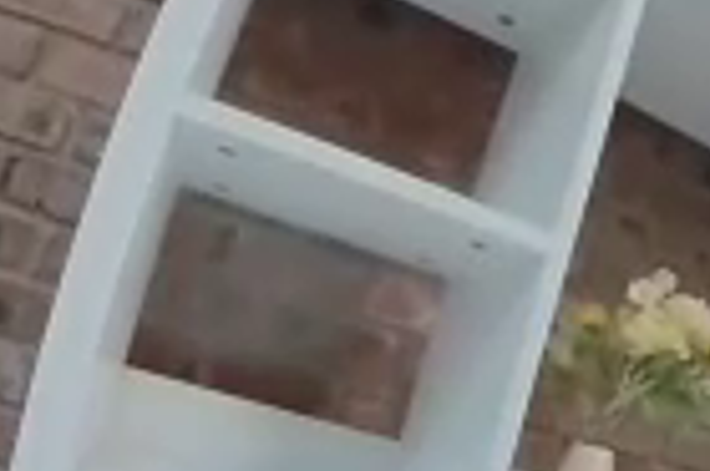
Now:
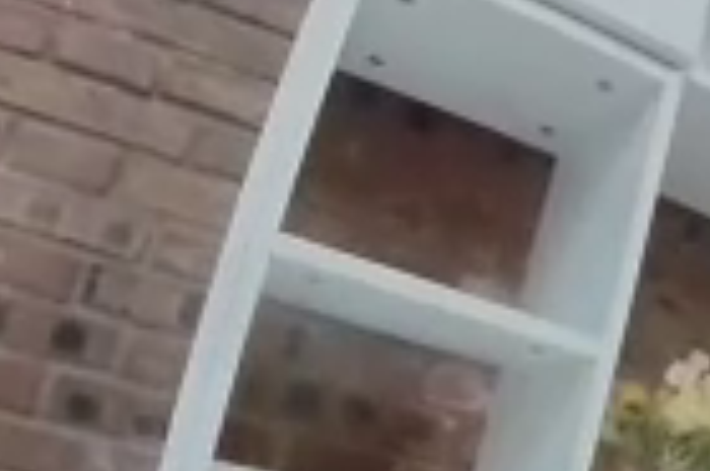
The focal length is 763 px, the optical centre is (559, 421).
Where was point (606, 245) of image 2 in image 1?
[563, 134]
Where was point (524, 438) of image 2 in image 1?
[467, 351]
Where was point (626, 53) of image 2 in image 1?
out of view
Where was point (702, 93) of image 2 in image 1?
out of view
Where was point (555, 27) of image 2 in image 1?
out of view
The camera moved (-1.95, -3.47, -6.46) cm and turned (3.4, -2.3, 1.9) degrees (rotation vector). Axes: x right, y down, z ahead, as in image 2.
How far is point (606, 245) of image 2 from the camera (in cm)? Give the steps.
Match in image 1: (563, 134)
Lens distortion: too large to triangulate
Depth ≈ 62.1 cm
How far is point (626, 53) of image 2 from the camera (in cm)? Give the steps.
Match in image 1: out of view, so can't triangulate
Depth ≈ 58.1 cm
